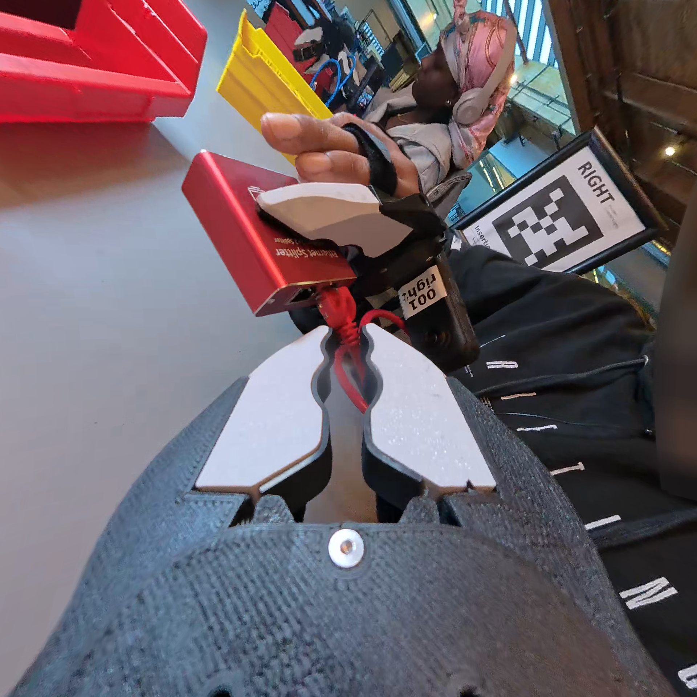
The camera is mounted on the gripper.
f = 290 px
30 cm: is the spot at pixel (311,178) farther than that from the camera? (Y/N)
N
I need the actual distance from the spot at pixel (648,159) to the spot at pixel (41,565), not the on-screen one.
640.4 cm
What's the z-distance of the spot at pixel (213,272) from the camera?
27.6 cm
What's the range from the camera to the spot at pixel (450,458)?
6.9 cm
Depth to the spot at pixel (648,159), please.
404.5 cm
10 cm: is the spot at pixel (233,346) farther than that from the camera? (Y/N)
Y
What's the camera depth reading for the spot at pixel (429,332)?
22.0 cm
Distance of the spot at pixel (41,565) from the lens?
12.2 cm
